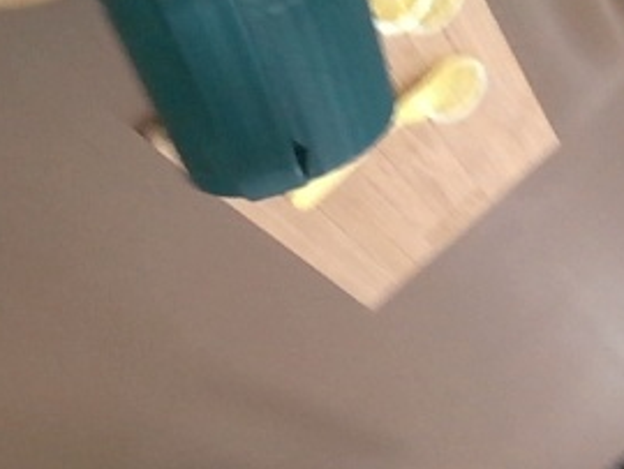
Query: Find the depth of pixel column 613, row 373. Use inches. A rough figure will do.
Result: 53 inches.
Query: Find the depth of pixel column 368, row 356. Use inches. A rough figure will do.
Result: 37 inches.
Query: Find the depth of pixel column 535, row 338. Use inches. A rough figure will do.
Result: 44 inches.
Query: Find the depth of pixel column 604, row 430. Use inches. A rough figure will do.
Result: 60 inches.
